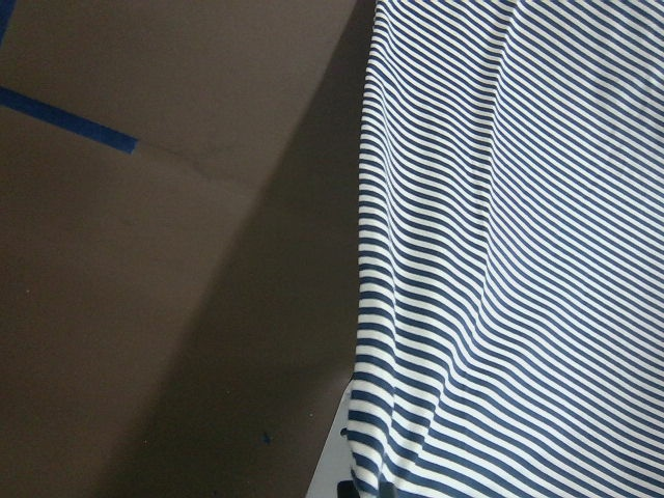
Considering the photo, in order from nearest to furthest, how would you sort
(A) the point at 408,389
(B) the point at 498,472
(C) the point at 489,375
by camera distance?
(A) the point at 408,389 → (B) the point at 498,472 → (C) the point at 489,375

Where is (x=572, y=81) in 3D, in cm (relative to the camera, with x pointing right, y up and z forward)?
(16.6, 11.8, 33.4)

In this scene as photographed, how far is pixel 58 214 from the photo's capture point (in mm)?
282

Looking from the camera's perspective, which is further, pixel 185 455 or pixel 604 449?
pixel 185 455

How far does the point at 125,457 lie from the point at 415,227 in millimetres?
227

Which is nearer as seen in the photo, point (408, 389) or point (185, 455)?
point (408, 389)

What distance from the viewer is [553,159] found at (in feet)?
1.062

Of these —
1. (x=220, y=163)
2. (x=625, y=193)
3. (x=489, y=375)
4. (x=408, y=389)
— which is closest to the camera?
(x=408, y=389)

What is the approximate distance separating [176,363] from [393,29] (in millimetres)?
243

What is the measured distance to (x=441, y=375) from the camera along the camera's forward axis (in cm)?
22.5

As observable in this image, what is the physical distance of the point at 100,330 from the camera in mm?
291

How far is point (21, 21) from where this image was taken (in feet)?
0.891

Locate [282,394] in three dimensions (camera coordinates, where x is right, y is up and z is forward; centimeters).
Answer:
(-3.2, -9.2, 31.0)

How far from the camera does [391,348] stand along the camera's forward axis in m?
0.186

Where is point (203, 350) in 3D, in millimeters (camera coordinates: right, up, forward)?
(-80, -61, 301)

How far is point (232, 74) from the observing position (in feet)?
0.952

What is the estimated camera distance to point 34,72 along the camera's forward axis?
0.275 meters

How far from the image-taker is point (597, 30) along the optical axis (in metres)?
0.335

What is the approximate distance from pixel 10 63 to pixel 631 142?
1.309 ft

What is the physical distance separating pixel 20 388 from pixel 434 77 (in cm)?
31.3

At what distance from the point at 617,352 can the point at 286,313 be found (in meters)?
0.211

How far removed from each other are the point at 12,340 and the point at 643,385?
0.386 m

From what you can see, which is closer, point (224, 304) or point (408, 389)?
point (408, 389)
